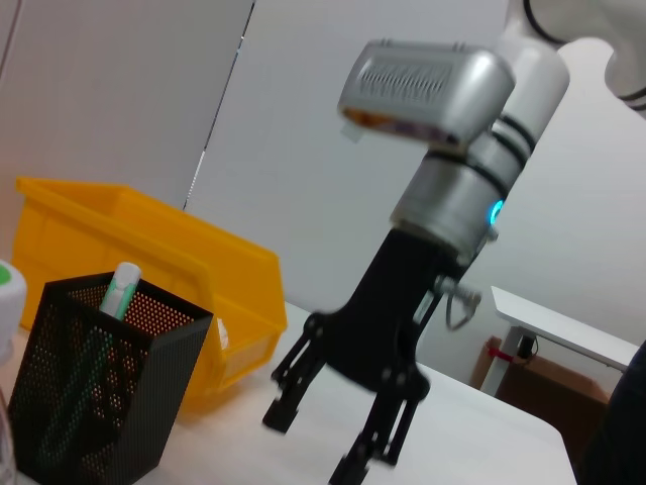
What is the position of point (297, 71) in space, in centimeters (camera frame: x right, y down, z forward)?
(-2.8, -25.3, 89.6)

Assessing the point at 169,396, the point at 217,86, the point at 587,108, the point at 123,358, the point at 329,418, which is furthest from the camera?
the point at 587,108

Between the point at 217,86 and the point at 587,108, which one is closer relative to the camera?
the point at 217,86

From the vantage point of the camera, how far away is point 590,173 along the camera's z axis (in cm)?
264.3

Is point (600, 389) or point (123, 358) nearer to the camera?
point (123, 358)

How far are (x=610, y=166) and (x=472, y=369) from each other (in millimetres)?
1070

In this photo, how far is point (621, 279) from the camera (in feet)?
8.799

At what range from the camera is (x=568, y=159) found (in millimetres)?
2650

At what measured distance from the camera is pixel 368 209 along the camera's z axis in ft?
2.916

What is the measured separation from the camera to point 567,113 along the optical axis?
103.45 inches

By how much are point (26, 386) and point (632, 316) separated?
9.229ft

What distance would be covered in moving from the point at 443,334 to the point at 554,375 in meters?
0.526

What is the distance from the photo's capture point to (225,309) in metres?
0.585

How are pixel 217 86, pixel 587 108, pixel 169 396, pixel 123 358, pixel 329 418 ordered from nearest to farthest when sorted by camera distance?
1. pixel 123 358
2. pixel 169 396
3. pixel 329 418
4. pixel 217 86
5. pixel 587 108

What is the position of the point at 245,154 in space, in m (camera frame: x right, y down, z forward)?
(-0.107, -0.138, 0.931)

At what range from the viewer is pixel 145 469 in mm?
388

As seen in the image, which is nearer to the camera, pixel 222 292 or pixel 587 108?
pixel 222 292

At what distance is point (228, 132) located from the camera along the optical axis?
93.4cm

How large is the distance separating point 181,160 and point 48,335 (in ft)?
1.904

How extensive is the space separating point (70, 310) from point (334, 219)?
23.53 inches

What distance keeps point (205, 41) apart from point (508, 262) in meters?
2.210

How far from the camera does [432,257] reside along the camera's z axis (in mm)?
374

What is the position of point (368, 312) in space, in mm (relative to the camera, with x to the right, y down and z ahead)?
(32, 42, 379)
